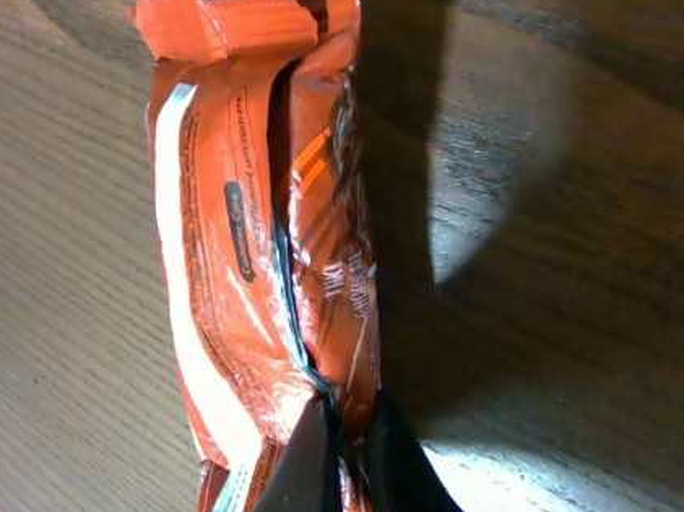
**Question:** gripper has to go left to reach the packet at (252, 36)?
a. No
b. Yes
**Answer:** b. Yes

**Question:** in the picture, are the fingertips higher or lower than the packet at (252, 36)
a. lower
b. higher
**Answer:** a. lower

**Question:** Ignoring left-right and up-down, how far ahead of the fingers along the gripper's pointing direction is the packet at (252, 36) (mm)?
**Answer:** 12 mm.

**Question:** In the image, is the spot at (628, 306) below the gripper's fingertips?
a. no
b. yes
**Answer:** a. no

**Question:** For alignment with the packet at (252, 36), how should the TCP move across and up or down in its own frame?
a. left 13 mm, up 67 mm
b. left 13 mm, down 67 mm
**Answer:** a. left 13 mm, up 67 mm

